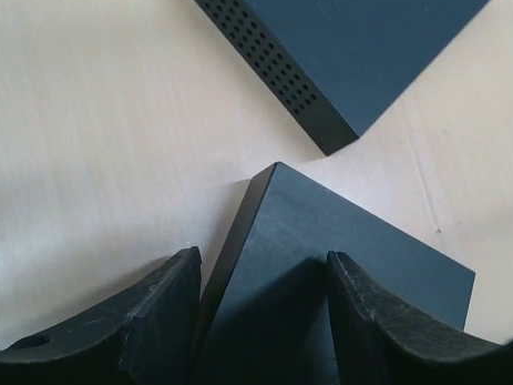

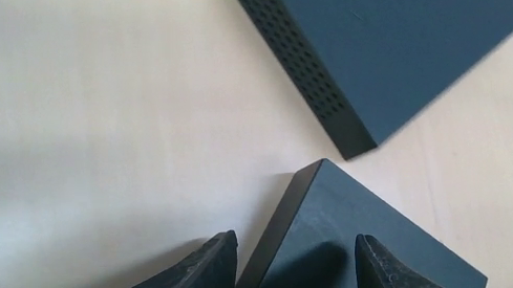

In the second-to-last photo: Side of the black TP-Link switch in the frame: right.
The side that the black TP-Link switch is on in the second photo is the right.
